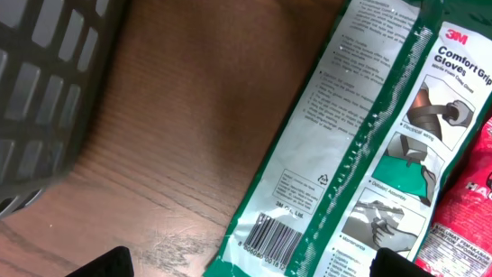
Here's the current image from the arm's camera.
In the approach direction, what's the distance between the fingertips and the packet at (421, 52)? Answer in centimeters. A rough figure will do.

16

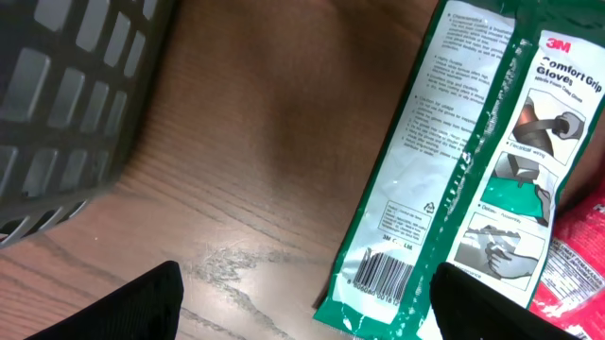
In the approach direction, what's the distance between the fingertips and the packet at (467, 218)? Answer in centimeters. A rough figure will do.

11

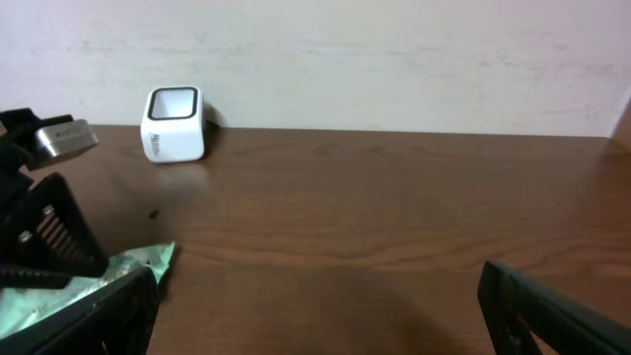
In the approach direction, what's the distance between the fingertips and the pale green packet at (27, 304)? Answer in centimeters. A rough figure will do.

12

